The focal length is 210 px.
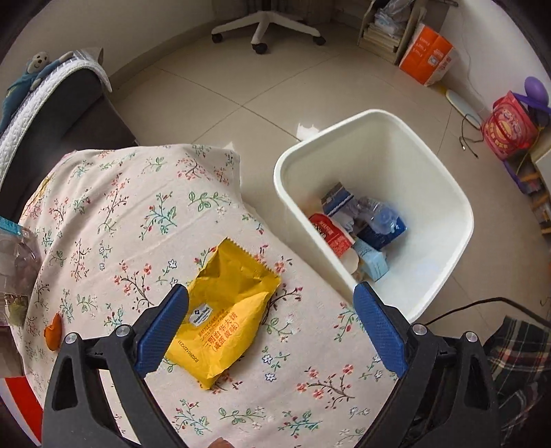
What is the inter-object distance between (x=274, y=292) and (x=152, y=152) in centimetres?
21.4

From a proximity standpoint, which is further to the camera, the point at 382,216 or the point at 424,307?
the point at 382,216

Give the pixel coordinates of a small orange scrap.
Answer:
(53,333)

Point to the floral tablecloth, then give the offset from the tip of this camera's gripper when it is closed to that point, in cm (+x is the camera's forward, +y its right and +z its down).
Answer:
(114,214), offset (5.8, -17.4, -5.0)

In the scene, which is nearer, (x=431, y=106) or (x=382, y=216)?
(x=382, y=216)

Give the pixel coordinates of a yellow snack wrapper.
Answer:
(227, 310)

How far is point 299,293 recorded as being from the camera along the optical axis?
166mm

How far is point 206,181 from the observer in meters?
0.209

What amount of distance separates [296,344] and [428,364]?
0.126 meters

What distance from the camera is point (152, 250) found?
0.176m

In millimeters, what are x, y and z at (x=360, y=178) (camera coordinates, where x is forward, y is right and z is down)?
(340, 155, -86)

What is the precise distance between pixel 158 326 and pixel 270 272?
10.6 cm

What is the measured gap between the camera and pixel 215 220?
0.184 m

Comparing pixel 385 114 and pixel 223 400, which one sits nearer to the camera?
pixel 223 400

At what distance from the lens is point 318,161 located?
0.225m

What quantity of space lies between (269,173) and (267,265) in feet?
1.190

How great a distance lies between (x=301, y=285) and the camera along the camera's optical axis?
6.62 inches

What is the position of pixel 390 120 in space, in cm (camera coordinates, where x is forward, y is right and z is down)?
(22.7, 16.0, -14.5)

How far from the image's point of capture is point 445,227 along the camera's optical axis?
0.795ft

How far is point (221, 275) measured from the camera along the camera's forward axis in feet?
0.496

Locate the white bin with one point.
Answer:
(375, 214)
